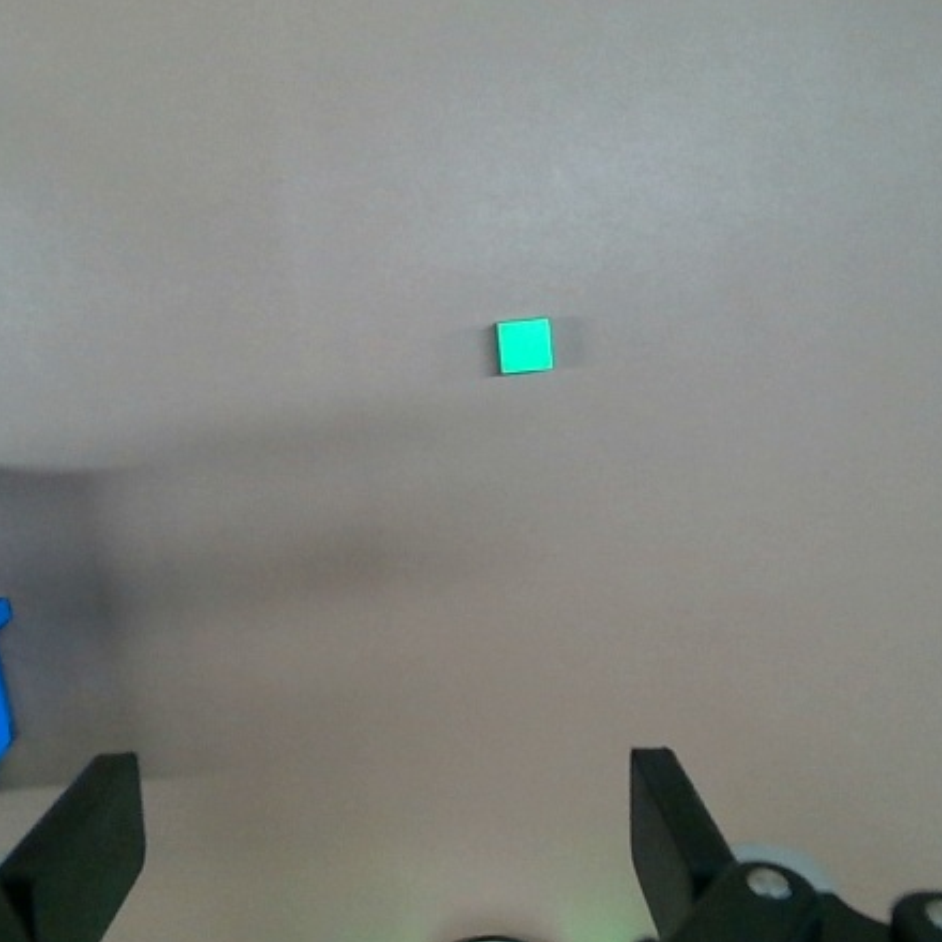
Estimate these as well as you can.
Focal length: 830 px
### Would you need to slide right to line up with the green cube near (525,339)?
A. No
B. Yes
B. Yes

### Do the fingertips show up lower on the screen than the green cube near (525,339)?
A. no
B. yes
B. yes

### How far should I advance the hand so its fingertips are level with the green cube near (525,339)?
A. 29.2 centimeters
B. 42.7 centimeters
B. 42.7 centimeters

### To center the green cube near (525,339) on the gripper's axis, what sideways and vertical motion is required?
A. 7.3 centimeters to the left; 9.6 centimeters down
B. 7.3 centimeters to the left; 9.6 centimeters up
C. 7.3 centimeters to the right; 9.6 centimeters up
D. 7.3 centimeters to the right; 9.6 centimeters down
C. 7.3 centimeters to the right; 9.6 centimeters up

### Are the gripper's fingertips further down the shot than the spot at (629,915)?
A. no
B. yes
A. no

